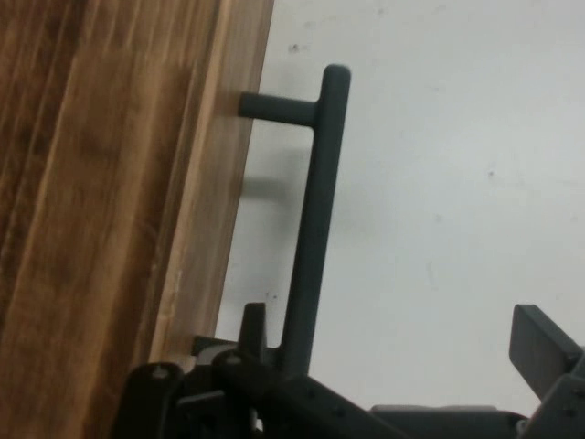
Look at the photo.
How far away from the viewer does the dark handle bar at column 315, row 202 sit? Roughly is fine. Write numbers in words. twenty-seven centimetres
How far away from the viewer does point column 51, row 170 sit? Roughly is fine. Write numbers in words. twenty-one centimetres
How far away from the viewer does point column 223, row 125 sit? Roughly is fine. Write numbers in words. twenty-five centimetres
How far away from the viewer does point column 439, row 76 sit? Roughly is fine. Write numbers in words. thirty-six centimetres
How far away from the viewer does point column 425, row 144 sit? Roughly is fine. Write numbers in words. thirty-five centimetres
